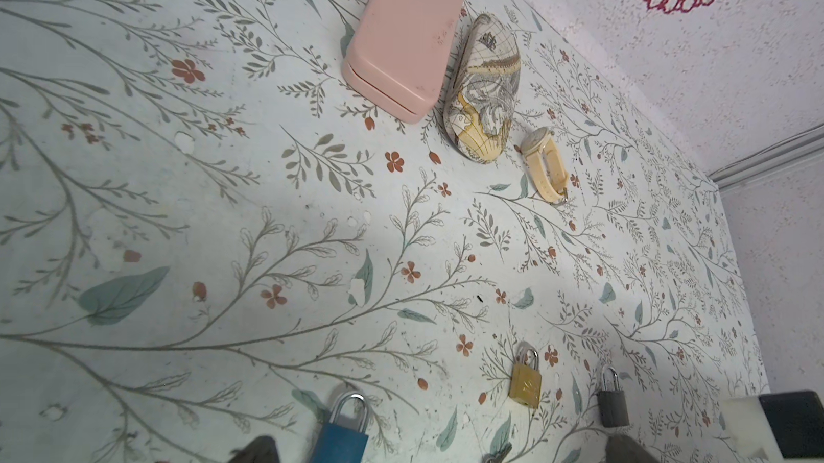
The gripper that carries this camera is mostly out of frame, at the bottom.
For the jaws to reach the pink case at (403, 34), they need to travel 3 cm to the left, 11 cm up and 24 cm forward.
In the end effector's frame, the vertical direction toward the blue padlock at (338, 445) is down.
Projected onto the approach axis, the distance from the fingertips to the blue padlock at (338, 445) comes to 5 cm.
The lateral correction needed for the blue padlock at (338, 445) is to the left.
